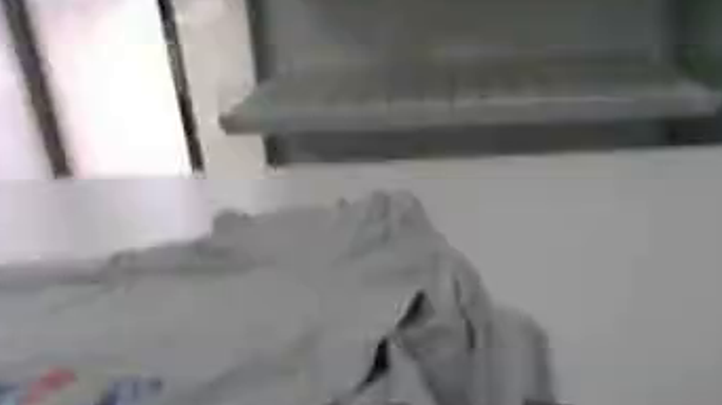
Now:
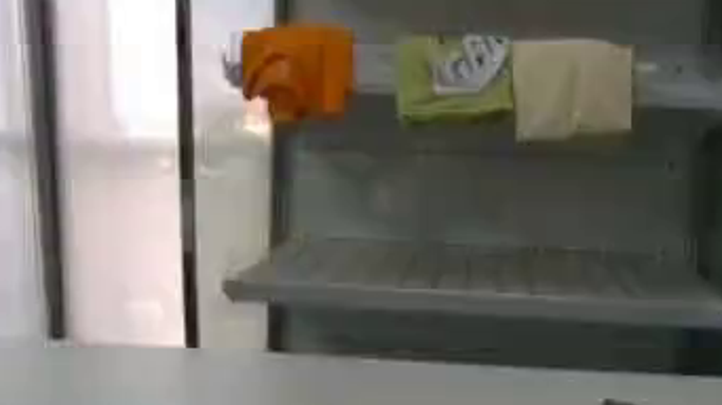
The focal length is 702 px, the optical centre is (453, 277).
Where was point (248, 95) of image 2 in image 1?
out of view
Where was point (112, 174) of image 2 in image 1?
[88, 21]
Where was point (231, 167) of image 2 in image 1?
[203, 9]
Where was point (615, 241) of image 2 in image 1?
[594, 41]
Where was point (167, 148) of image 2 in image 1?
out of view
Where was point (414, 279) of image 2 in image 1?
[401, 97]
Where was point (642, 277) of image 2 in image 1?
[621, 74]
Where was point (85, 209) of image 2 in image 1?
[69, 65]
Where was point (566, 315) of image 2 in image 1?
[548, 117]
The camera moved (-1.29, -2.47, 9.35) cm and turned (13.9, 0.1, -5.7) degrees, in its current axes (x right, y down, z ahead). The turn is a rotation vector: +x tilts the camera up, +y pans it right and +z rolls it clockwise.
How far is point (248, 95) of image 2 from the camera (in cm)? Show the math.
Match in image 1: out of view, so can't triangulate
Depth ~ 115.3 cm
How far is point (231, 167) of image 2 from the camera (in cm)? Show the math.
Match in image 1: (203, 9)
Lens distortion: small
Corrected for the turn = (203, 9) rotated by (-13.9, -0.1, 5.7) degrees = (235, 169)
Disparity in x = 235 - 231 = 4 px, too small to triangulate
Depth ~ 125.0 cm
